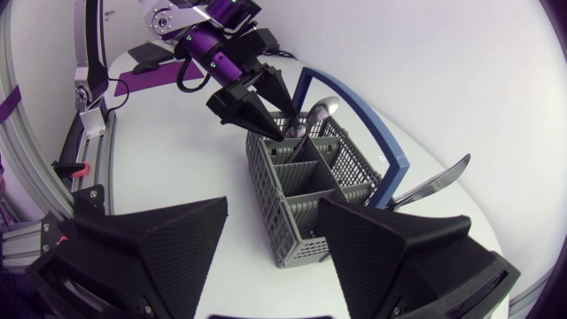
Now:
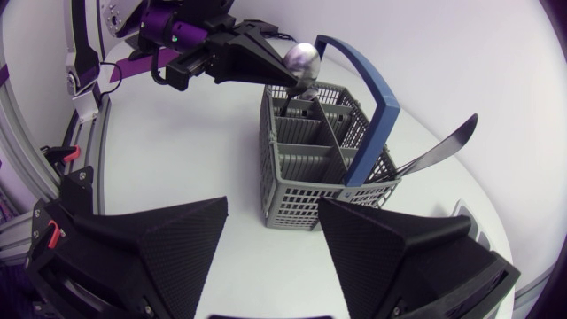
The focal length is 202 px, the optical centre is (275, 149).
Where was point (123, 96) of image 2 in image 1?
[127, 110]
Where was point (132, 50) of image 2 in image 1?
[136, 63]
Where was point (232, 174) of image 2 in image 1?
[239, 196]
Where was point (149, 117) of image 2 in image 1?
[156, 136]
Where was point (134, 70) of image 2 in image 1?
[138, 85]
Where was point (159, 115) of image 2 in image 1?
[166, 135]
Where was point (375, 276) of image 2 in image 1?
on the gripper
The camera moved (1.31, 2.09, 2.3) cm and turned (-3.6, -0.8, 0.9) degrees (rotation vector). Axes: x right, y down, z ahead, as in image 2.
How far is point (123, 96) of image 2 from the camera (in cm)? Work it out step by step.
In image 1: (127, 110)
Lens distortion: too large to triangulate
Depth ≈ 43.7 cm
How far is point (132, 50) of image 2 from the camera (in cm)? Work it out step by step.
In image 1: (136, 63)
Lens distortion: too large to triangulate
Depth ≈ 72.1 cm
